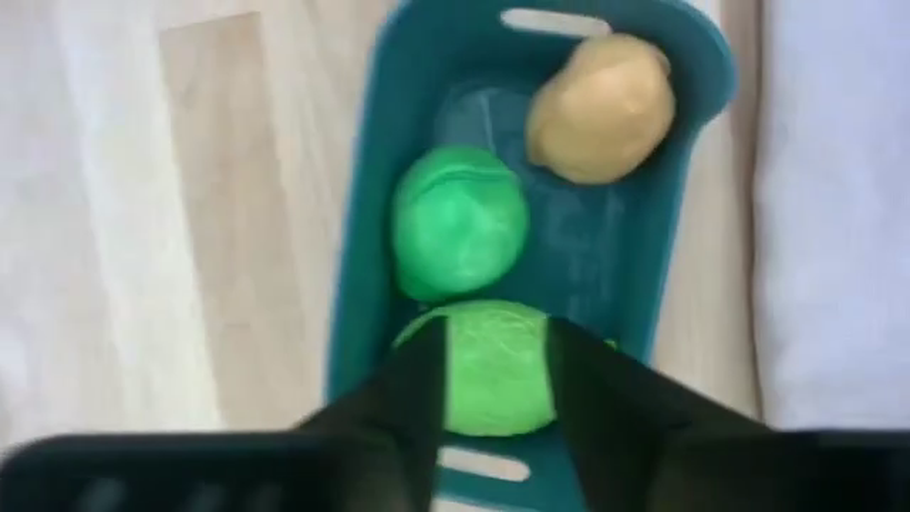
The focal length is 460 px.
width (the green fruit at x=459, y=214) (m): 0.044
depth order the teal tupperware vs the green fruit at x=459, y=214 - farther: teal tupperware
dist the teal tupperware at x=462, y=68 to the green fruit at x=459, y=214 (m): 0.062
